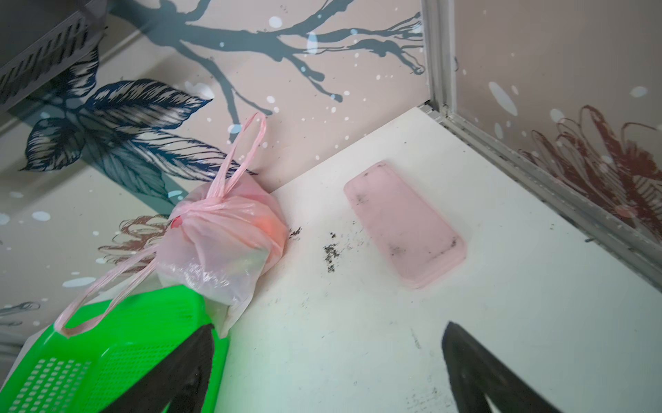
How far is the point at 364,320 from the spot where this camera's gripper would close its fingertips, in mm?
229

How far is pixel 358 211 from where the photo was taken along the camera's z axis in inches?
14.41

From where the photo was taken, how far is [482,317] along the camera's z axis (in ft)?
0.831

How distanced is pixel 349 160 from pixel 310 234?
0.568 feet

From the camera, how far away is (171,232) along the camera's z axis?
34.6 centimetres

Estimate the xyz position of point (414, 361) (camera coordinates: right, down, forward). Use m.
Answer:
(0.093, 0.163, 0.255)

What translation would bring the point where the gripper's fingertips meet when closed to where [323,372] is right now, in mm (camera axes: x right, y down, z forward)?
(-7, 144, 190)

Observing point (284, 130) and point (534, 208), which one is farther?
point (284, 130)

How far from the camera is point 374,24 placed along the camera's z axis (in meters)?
0.402

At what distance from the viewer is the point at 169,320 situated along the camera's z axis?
1.197 ft

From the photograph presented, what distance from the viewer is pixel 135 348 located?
1.403ft

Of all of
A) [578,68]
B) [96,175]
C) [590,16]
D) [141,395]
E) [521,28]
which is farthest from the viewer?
[96,175]

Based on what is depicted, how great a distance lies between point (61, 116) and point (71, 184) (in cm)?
12.9

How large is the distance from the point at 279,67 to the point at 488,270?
428 millimetres

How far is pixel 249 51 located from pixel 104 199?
0.400 meters

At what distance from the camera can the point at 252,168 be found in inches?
20.11

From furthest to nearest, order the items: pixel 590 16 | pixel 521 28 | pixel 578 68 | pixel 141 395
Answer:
pixel 521 28 > pixel 578 68 > pixel 590 16 > pixel 141 395

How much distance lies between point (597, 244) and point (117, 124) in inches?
26.99

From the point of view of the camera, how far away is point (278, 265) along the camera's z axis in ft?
1.342

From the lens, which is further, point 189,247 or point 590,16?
point 189,247

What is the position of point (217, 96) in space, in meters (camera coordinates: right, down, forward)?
(-0.200, -0.176, 0.410)

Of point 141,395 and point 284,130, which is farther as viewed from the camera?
point 284,130

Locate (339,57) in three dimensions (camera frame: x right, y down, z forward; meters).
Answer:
(0.018, -0.248, 0.421)

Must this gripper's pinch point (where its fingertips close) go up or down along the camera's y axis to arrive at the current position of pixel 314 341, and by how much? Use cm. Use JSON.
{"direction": "down", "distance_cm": 12.2}

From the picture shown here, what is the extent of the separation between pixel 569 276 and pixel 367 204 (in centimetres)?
24.0

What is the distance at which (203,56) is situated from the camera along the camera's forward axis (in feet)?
1.213

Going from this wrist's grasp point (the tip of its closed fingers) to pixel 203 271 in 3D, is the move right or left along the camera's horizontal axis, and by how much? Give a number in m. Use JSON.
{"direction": "left", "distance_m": 0.164}
